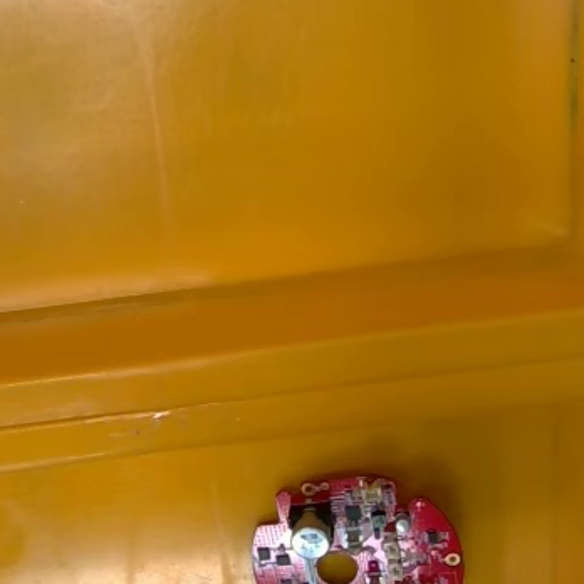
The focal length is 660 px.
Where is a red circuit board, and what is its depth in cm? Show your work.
Location: (401, 563)
Endpoints: (256, 574), (458, 545)
Size in pixels = √((458 − 256)² + (574 − 545)²) = 204 px
Physical size ≈ 8.9 cm
Distance from the camera = focal length × physical size / size in pixels = 660 × 8.9 / 204 = 28.8 cm
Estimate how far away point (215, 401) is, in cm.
20.2
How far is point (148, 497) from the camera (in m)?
0.28
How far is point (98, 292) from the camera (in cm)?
25.4
